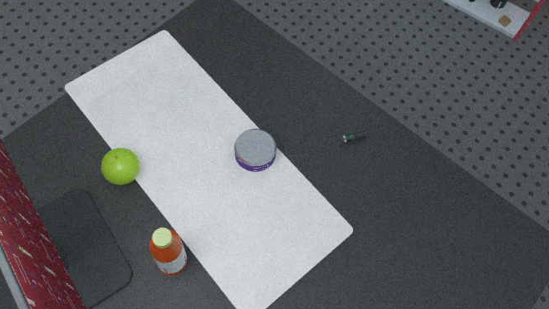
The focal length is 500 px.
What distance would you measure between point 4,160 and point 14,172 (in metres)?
0.04

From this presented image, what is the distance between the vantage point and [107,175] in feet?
3.11

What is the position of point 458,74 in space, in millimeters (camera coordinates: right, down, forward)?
(747, -326, 2040)

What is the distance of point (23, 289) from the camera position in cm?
49.9

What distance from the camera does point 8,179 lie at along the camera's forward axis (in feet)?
2.48

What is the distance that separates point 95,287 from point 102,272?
1.08 inches

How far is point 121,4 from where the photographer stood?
211.5 centimetres

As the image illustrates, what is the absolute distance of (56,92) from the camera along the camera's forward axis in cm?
189.8

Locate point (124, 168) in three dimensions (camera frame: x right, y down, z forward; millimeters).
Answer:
(-280, 25, 944)

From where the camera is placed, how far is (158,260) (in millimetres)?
841

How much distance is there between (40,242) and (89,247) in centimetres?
21.1

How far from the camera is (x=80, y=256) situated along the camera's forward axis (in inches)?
36.17

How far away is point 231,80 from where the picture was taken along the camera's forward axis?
3.688ft

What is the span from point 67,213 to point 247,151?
0.36 metres

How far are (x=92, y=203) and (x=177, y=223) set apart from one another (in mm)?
165

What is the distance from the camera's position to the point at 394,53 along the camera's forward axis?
2.07 metres

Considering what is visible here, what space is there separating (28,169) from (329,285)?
0.62 meters

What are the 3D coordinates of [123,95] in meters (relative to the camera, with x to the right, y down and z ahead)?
(-0.326, -0.127, 1.088)
